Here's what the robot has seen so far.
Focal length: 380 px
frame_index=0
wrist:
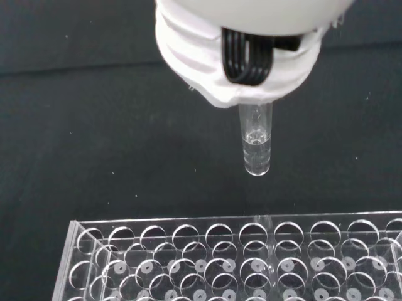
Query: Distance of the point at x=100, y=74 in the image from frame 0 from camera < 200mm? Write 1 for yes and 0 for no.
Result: 0
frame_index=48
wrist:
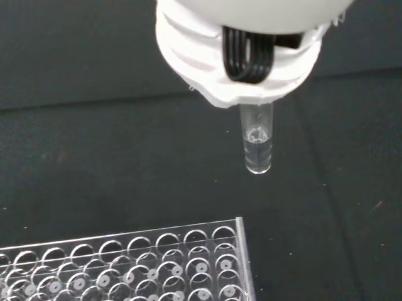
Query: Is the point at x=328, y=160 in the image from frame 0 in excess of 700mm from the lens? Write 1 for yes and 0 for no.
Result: 0
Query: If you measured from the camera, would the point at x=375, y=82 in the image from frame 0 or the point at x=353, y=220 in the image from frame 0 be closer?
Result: the point at x=353, y=220 in the image from frame 0
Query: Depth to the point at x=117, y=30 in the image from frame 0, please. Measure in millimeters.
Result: 510mm
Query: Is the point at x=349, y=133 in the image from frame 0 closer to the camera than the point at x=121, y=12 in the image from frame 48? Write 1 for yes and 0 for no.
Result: 1
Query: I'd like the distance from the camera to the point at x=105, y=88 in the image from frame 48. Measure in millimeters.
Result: 523mm
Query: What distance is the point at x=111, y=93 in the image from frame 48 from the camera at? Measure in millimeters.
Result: 517mm
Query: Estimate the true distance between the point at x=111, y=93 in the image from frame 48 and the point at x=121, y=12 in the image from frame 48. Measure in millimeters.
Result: 179mm
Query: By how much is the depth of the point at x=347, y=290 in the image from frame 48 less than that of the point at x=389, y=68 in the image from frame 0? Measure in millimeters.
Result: 61mm
